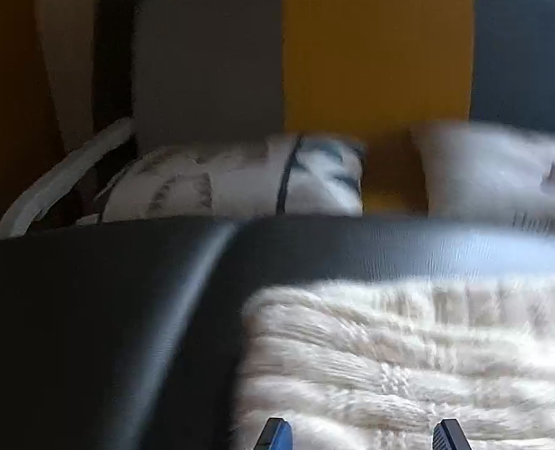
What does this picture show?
A cream cable-knit item lies on a shiny black padded surface, with two patterned pale cushions against a striped grey, mustard and dark blue backdrop behind it.

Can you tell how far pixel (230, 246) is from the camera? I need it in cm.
About 31 cm.

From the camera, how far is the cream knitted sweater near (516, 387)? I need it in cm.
14 cm or so.

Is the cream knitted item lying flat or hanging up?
Lying flat

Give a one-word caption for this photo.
Knitwear

